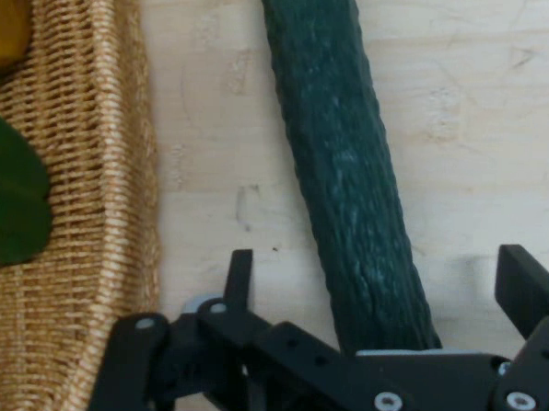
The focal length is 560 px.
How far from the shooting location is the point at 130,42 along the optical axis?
0.22m

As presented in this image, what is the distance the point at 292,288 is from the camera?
0.24 m

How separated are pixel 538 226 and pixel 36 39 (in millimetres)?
260

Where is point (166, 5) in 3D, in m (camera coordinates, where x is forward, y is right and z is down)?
(0.285, -0.055, -0.102)

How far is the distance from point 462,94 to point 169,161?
0.444 feet

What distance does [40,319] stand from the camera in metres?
0.26

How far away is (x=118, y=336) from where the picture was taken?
0.13 m

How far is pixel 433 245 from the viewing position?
0.731ft

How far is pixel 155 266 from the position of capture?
0.768 ft

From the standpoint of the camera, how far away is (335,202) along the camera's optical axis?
18.9cm

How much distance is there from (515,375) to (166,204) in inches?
7.42

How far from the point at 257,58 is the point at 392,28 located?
0.208 feet

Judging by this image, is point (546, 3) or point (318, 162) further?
point (546, 3)

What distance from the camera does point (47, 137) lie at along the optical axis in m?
0.28

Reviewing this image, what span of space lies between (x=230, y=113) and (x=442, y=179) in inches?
3.98

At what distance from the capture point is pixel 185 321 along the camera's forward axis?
5.60 inches

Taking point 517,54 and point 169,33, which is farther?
point 169,33

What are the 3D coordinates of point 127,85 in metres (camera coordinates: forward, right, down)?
(0.204, -0.053, -0.044)

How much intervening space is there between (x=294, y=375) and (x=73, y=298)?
0.598 feet

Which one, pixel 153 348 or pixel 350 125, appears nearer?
pixel 153 348

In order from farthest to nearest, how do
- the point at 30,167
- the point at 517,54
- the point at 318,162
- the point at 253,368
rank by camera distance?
the point at 30,167
the point at 517,54
the point at 318,162
the point at 253,368

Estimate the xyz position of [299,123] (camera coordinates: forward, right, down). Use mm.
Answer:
(201, 9, -30)

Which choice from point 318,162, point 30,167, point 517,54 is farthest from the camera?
point 30,167
